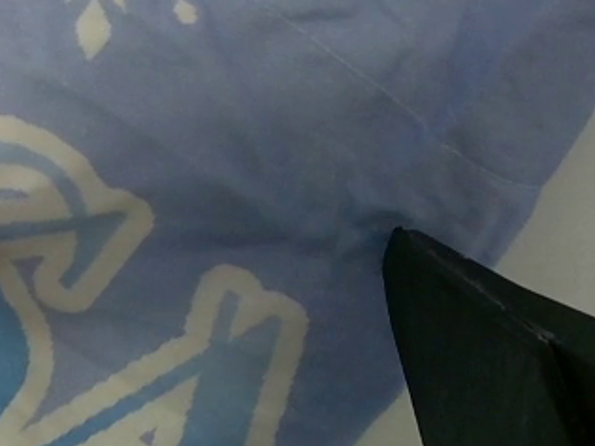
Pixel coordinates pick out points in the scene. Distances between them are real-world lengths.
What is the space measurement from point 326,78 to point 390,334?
53 millimetres

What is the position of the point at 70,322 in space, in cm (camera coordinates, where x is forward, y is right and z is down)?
(15.2, -4.7, 2.1)

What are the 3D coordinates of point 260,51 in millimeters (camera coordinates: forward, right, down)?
(141, -7, -33)

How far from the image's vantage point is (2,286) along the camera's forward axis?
0.487ft

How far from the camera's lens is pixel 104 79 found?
5.50 inches

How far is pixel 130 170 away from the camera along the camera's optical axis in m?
0.145

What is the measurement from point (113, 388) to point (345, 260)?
0.055m

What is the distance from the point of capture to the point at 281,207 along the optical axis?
0.489 ft

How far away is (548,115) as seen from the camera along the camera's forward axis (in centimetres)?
15.0

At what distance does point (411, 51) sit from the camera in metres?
0.144

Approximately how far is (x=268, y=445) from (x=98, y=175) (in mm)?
67

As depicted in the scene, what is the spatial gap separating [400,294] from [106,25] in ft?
0.248

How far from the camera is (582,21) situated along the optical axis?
14.7 centimetres

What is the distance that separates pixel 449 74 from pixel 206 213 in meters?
0.054

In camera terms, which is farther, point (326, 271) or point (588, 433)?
point (326, 271)

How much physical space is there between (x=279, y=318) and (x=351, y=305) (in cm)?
1.5

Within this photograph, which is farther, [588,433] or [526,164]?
[526,164]

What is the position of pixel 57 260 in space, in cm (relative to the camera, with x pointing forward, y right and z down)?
(14.8, -4.9, 0.8)

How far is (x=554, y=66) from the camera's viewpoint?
148 millimetres

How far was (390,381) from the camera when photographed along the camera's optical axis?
0.526ft

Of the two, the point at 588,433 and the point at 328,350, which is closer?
the point at 588,433
